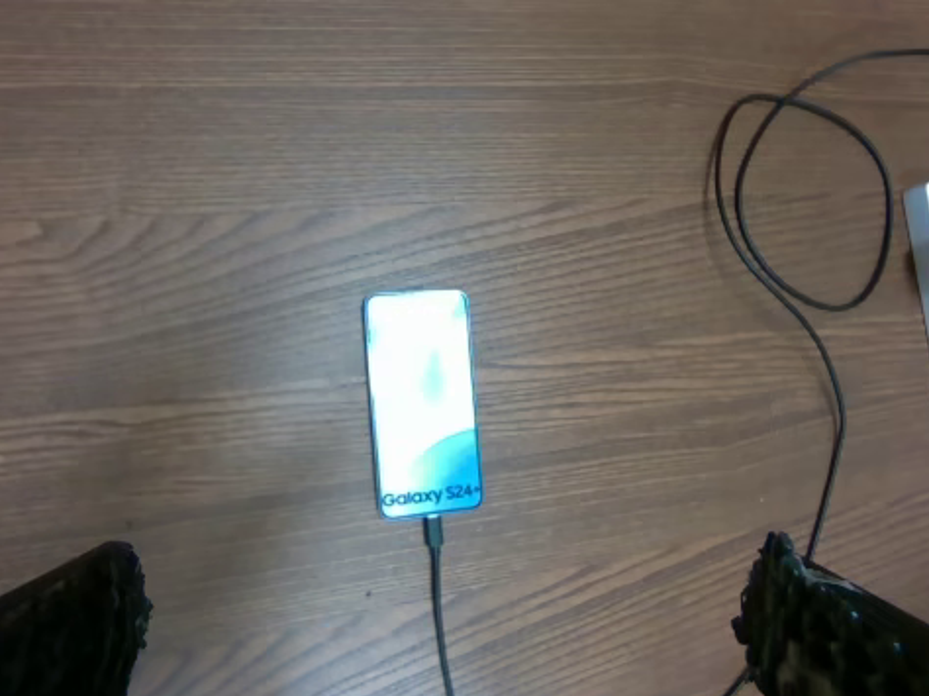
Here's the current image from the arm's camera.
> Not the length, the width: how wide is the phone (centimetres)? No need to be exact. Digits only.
7
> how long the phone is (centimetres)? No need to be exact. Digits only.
16
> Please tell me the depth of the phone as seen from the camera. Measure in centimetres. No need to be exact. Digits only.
46
